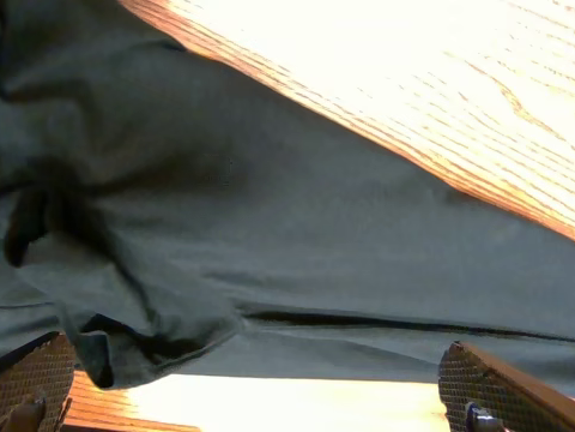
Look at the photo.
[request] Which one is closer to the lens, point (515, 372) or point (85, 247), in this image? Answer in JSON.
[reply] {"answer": "point (515, 372)"}
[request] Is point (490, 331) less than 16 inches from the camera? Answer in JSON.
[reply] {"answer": true}
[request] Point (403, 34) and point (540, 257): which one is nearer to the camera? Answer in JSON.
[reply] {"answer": "point (403, 34)"}
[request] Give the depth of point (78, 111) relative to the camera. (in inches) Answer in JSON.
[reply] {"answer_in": 7.1}
